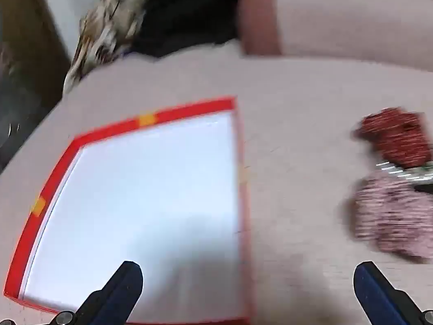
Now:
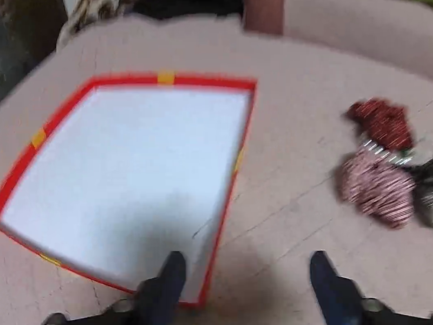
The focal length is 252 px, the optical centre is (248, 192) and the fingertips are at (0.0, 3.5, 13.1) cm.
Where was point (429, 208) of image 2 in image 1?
out of view
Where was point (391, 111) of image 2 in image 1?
[406, 122]
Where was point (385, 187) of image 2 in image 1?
[407, 214]
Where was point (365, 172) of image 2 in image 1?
[382, 201]
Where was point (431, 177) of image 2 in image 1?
out of view
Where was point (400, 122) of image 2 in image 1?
[418, 133]
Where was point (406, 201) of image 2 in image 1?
[432, 227]
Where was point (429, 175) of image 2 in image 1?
out of view
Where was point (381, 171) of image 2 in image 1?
[401, 196]
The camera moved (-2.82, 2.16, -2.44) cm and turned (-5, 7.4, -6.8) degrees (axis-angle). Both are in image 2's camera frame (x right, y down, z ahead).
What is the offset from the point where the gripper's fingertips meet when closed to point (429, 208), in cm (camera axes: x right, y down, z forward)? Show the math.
Same point in image 1: out of view, so can't triangulate
Estimated depth ~ 20.8 cm
Right of the camera ~ 18.4 cm
Down from the camera ~ 1.6 cm
Offset = (right, down, depth) - fingertips = (18.4, 1.6, 20.8) - (0.0, 3.5, 13.1) = (18.4, -1.9, 7.7) cm
Is that point where the fingertips would close? no
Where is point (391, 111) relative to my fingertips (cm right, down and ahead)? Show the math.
Same point in image 1: (406, 122)
Lens distortion: too large to triangulate
Estimated depth ~ 26.5 cm
Right of the camera ~ 17.6 cm
Down from the camera ~ -10.0 cm
Offset = (right, down, depth) - fingertips = (17.6, -10.0, 26.5) - (0.0, 3.5, 13.1) = (17.6, -13.5, 13.4) cm
Is that point where the fingertips would close? no
